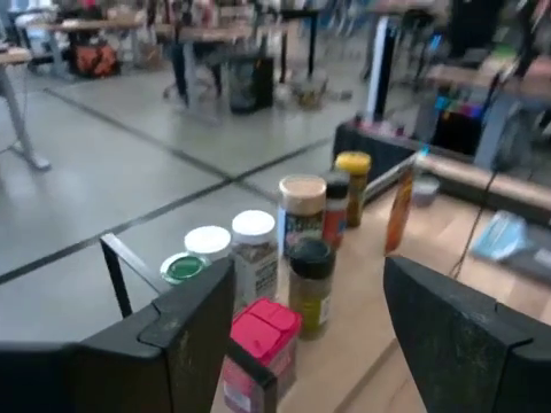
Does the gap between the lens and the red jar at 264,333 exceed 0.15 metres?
Yes

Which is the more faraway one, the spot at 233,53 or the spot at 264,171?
The spot at 233,53

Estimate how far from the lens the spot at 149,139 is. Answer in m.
3.28 metres

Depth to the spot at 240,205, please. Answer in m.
2.35 metres

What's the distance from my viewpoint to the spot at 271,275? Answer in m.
0.42 metres

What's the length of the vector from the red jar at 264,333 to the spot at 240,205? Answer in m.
2.06 metres

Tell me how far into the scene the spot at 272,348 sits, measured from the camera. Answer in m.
0.29 metres

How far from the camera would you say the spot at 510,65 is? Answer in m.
1.97 metres

